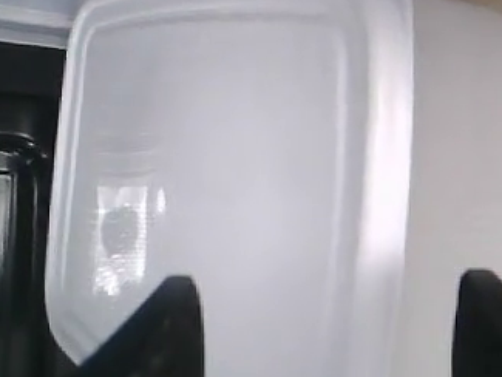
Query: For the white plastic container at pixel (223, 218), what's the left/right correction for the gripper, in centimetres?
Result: 2.5 cm to the left, approximately.
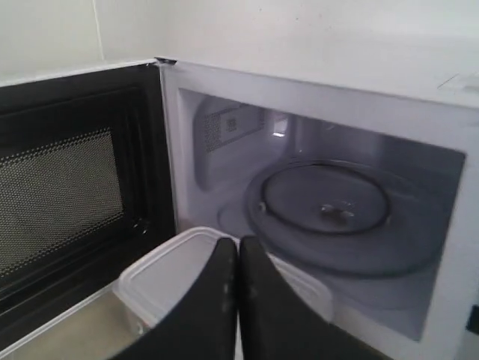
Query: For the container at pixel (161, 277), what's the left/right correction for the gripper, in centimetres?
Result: 7.2 cm to the left, approximately.
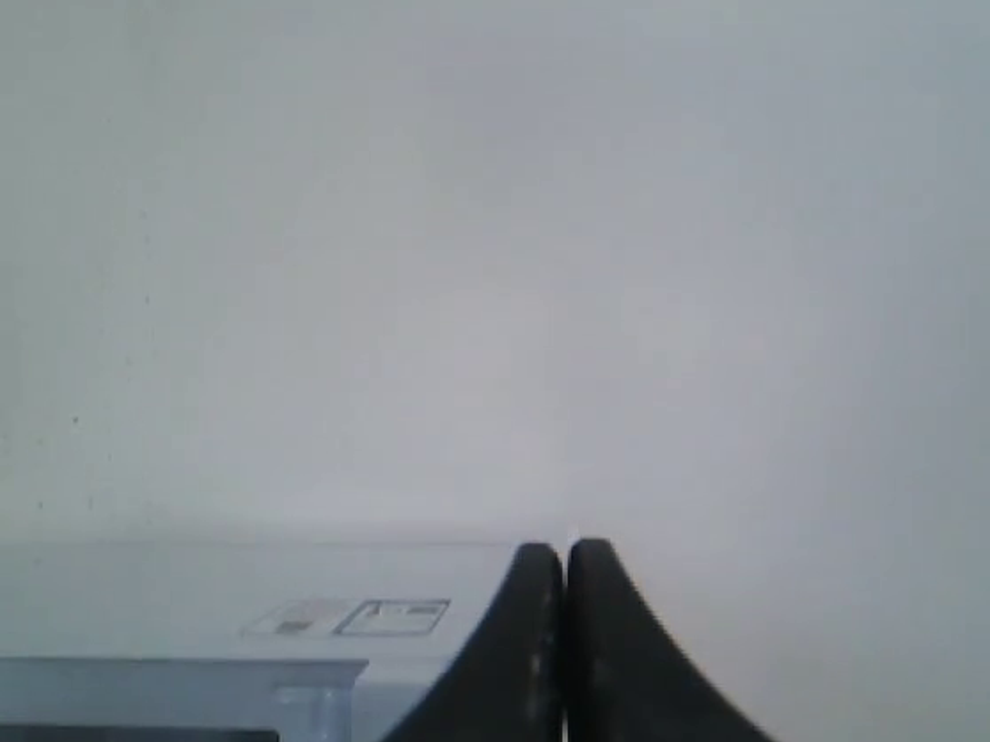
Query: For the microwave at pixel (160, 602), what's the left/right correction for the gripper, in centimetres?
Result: 21.9 cm to the left, approximately.
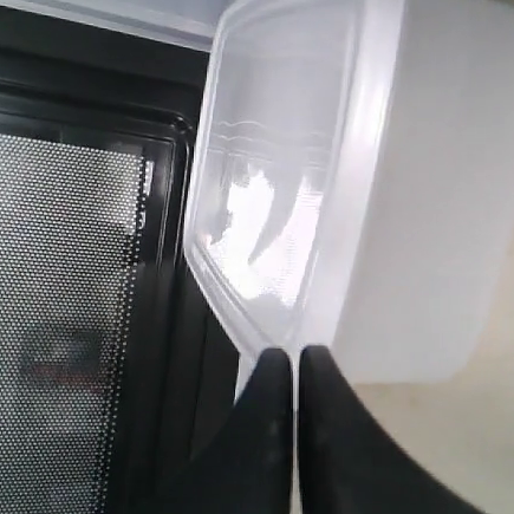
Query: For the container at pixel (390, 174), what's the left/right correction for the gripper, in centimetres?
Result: 2.6 cm to the right, approximately.
